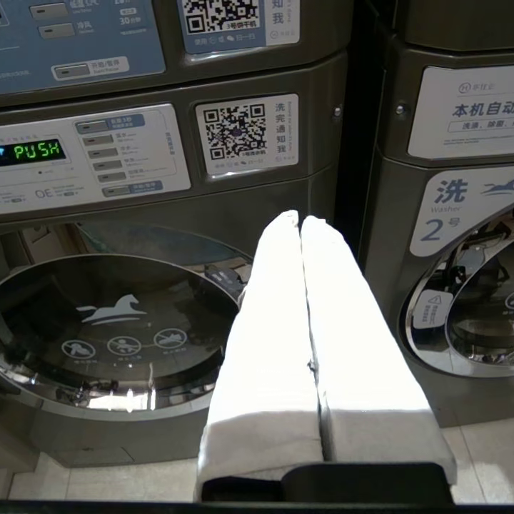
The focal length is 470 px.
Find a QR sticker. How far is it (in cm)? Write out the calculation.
Position in the image: (235, 123)
Edges: (206, 134), (265, 128)
Apparent size = √((265 − 206)² + (134 − 128)²) = 59 px
Real size ≈ 6.0 cm
Depth = focal length × real size ÷ apparent size = 470 × 6.0 ÷ 59 = 47.8 cm
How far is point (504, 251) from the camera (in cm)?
67.5
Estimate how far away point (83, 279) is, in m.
0.65
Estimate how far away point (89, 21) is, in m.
0.37
